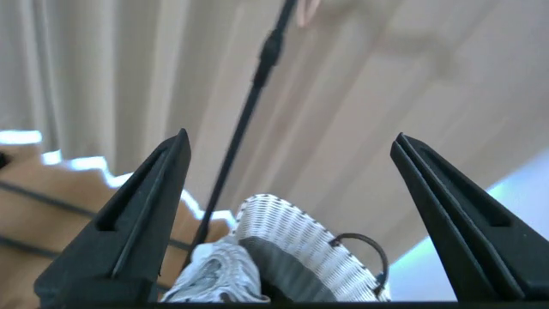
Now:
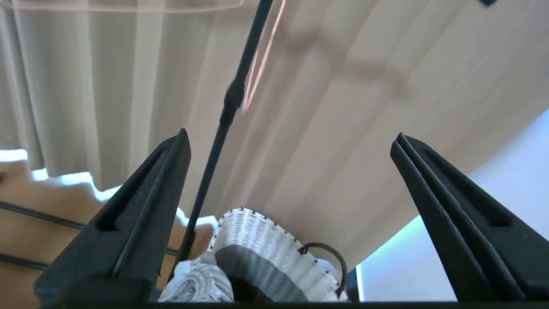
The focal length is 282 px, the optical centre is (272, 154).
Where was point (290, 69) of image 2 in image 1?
[324, 43]
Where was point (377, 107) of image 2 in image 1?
[417, 89]
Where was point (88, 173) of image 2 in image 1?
[102, 158]
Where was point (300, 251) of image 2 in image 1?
[331, 243]
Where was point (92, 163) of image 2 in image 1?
[106, 148]
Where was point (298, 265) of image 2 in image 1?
[329, 260]
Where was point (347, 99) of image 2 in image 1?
[385, 79]
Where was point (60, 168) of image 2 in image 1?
[73, 152]
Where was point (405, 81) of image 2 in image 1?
[451, 58]
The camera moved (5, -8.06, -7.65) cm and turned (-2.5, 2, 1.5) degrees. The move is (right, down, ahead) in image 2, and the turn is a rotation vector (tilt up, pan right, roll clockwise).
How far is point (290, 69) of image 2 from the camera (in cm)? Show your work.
In image 1: (324, 43)
Lens distortion: small
Corrected for the turn = (324, 43) rotated by (2.5, -2, -1.5) degrees = (312, 28)
Disparity in y = 28 − 69 = -41 px
Pixels from centre = 28 − 154 = -126 px
Depth = (focal length × move down − pixels from centre × move ahead) ÷ disparity = (282 × (-8.06) − (-126) × (-7.65)) ÷ (-41) = (-2272.92 − 963.9) ÷ (-41) = -3236.82 ÷ (-41) = 78.9 cm
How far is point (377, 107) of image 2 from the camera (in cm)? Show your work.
In image 1: (417, 89)
Lens distortion: small
Corrected for the turn = (417, 89) rotated by (2.5, -2, -1.5) degrees = (404, 73)
Disparity in y = 73 − 107 = -34 px
Pixels from centre = 73 − 154 = -81 px
Depth = (focal length × move down − pixels from centre × move ahead) ÷ disparity = (282 × (-8.06) − (-81) × (-7.65)) ÷ (-34) = (-2272.92 − 619.65) ÷ (-34) = -2892.57 ÷ (-34) = 85.1 cm
